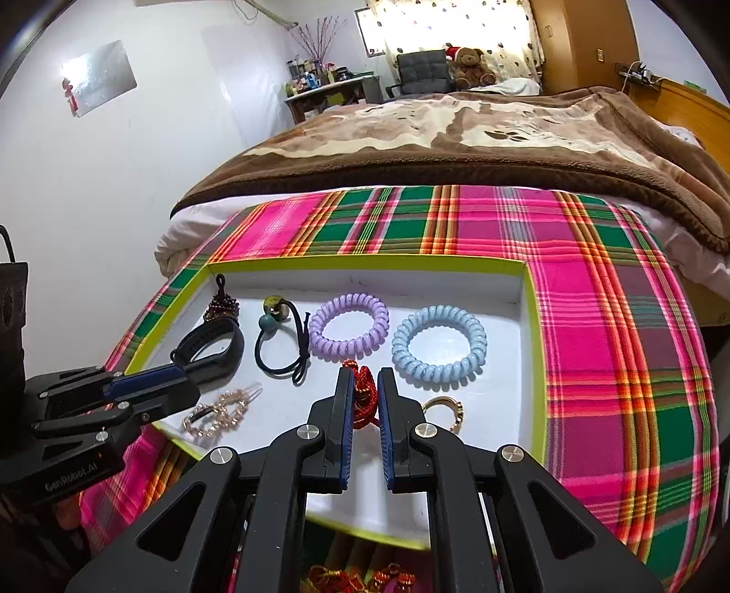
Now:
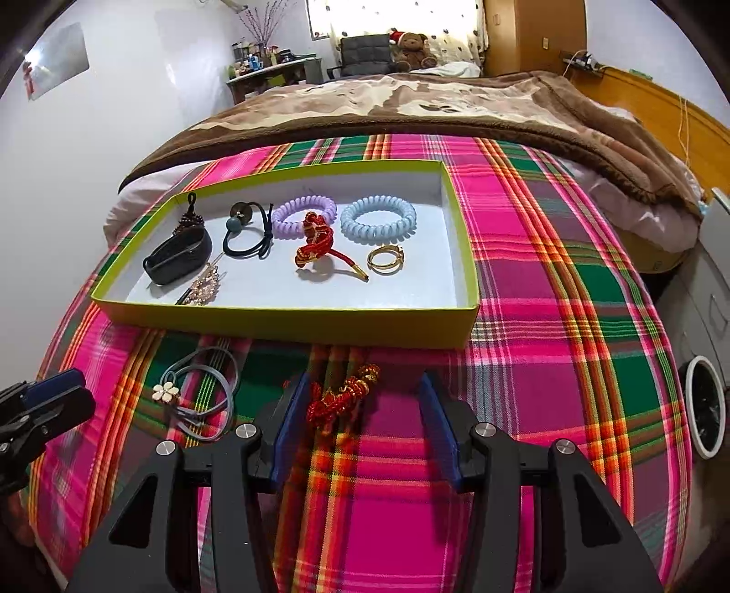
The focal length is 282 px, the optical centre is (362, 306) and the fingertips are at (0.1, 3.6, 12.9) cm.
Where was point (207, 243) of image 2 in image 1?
[238, 342]
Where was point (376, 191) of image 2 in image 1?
[439, 293]
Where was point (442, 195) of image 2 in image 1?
[521, 306]
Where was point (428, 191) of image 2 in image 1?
[504, 298]
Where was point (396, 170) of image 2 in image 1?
[467, 270]
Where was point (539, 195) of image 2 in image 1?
[631, 291]
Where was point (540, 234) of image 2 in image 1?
[628, 366]
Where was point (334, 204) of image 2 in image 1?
[387, 308]
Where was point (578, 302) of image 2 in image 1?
[645, 472]
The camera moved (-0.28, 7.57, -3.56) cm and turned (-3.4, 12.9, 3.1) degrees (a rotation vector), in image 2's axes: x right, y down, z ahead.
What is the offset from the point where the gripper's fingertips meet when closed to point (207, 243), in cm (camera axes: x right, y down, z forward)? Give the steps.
In image 1: (238, 342)
Lens distortion: too large to triangulate
Estimated depth ≈ 19.8 cm
Right of the camera ≈ -12.5 cm
Down from the camera ≈ -5.1 cm
Offset = (right, down, depth) − fingertips = (-12.5, -5.1, 19.8) − (0.1, 3.6, 12.9) = (-12.6, -8.7, 6.9) cm
Would the fingertips close on that exact spot? no
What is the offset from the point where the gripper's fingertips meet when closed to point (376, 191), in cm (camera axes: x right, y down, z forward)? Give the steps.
In image 1: (439, 293)
Lens distortion: too large to triangulate
Estimated depth ≈ 22.0 cm
Right of the camera ≈ 1.1 cm
Down from the camera ≈ -9.6 cm
Offset = (right, down, depth) − fingertips = (1.1, -9.6, 22.0) − (0.1, 3.6, 12.9) = (1.0, -13.2, 9.1) cm
Would the fingertips close on that exact spot? no
